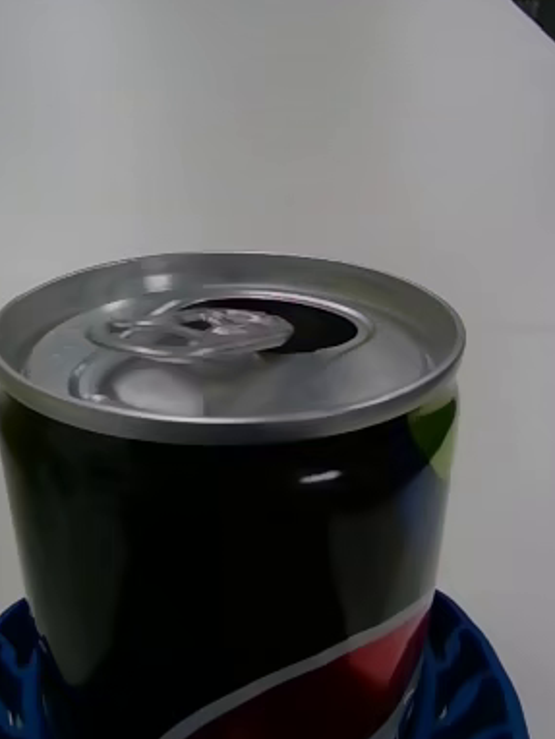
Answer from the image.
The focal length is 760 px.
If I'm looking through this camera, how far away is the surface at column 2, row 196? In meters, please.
0.322 m
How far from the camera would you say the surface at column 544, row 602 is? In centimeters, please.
20.5 cm
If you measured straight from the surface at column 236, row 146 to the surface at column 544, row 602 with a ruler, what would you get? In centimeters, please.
25.7 cm
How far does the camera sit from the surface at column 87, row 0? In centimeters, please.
50.5 cm
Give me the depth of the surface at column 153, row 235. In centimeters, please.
31.1 cm
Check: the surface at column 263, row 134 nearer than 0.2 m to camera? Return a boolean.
False
